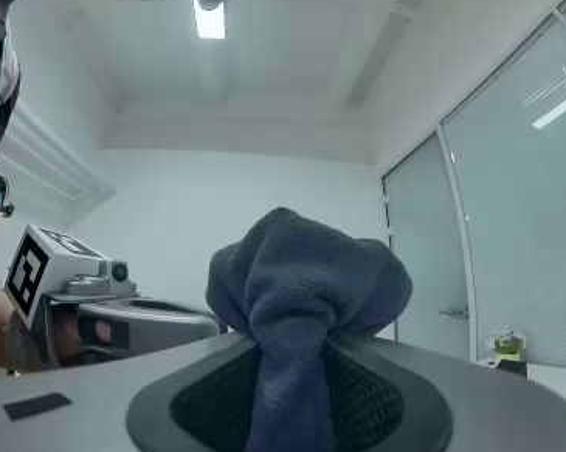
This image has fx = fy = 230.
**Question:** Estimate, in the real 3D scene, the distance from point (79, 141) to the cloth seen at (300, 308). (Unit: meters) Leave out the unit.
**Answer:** 2.99

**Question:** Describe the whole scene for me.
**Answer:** A bunched-up dark blue fabric item is at the gripper in the foreground, in a room with white walls and a ceiling light. On the left, a person's arm is next to another grey device with a black-and-white marker cube on it. On the right there are frosted glass panels with a door handle, and a small potted plant near them.

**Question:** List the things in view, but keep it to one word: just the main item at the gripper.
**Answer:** Towel

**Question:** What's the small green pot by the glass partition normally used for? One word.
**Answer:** Planting

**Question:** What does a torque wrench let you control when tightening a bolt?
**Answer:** How much torque is applied

